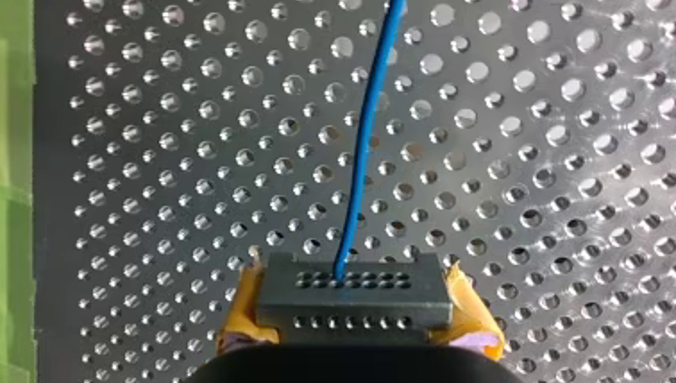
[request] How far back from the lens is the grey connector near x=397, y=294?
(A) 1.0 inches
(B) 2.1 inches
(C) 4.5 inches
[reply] C
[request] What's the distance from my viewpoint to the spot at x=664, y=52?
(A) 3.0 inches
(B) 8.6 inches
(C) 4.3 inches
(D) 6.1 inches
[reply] B
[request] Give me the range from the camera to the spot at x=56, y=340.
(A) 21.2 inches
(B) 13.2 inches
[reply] B
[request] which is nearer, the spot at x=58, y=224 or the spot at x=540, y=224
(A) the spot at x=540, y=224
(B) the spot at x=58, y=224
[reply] A
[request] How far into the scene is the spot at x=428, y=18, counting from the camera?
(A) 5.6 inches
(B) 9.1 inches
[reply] B
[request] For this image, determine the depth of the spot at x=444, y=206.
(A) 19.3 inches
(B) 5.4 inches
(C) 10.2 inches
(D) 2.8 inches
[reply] C
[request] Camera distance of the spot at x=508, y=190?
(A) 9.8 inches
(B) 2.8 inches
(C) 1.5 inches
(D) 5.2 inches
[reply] A
